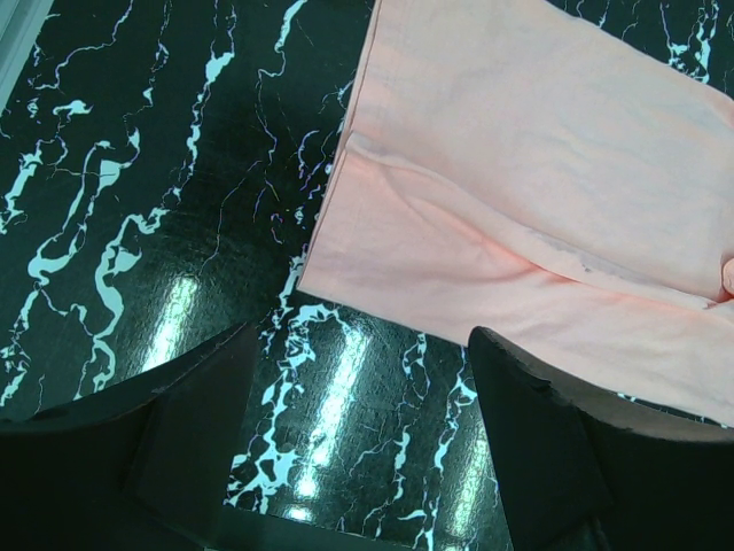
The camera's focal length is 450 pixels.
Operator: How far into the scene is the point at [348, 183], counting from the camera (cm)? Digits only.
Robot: 34.7
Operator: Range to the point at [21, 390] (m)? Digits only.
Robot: 0.290
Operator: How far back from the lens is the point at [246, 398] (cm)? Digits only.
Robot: 13.7
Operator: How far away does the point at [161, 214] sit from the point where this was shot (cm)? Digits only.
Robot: 31.5
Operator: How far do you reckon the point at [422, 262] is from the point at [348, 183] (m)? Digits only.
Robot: 0.085
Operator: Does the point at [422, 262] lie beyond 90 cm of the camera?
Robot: Nope.
